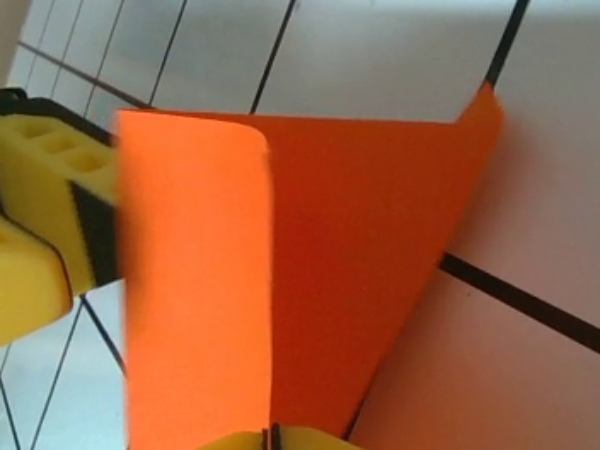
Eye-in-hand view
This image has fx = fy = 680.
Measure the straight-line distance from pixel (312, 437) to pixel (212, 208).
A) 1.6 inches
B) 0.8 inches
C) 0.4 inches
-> A
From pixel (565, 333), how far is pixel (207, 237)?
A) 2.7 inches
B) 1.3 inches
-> A
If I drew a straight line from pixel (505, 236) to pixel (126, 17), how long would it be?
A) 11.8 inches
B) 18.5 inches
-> A
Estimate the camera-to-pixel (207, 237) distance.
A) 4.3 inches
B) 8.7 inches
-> A
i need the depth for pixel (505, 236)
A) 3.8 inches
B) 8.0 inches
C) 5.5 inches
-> C
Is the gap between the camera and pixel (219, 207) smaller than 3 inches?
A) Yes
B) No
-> B
